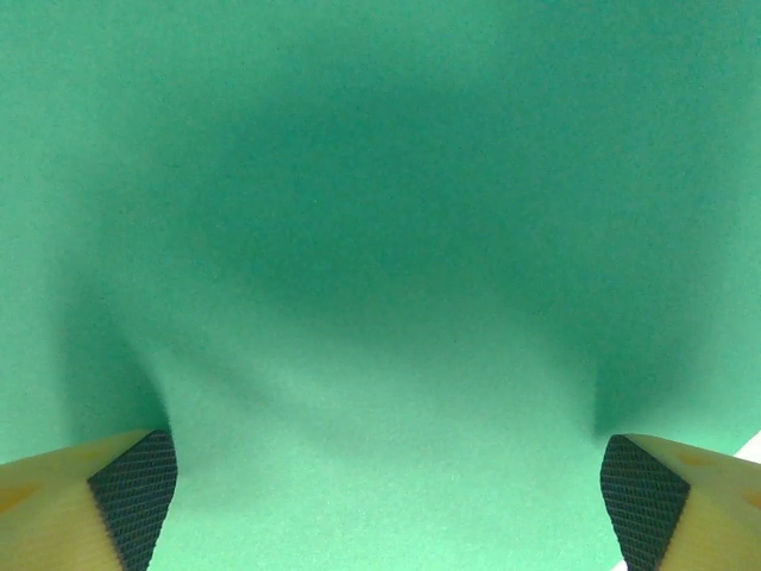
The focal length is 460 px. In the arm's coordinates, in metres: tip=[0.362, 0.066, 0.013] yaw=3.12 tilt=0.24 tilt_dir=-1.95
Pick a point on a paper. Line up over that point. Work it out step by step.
Paper: at (381, 238)
Where the gripper would land: (385, 445)
Error right in the picture: about -0.001 m
Error up in the picture: about 0.044 m
Picture right, in the arm's axes = (cos(yaw), sin(yaw)) = (cos(3.12), sin(3.12)) = (-1.000, 0.022)
Picture up, in the arm's axes = (-sin(yaw), cos(yaw)) = (-0.022, -1.000)
Move = error right * picture right + error up * picture up = -0.001 * (-1.000, 0.022) + 0.044 * (-0.022, -1.000) = (0.000, -0.044) m
Goal = tip + move = (0.362, 0.066) + (0.000, -0.044) = (0.362, 0.022) m
Distance to move = sqrt(0.000^2 + (-0.044)^2) = 0.044 m
Lined up before the move (within 0.02 m)? 0.044 >= 0.02, so no
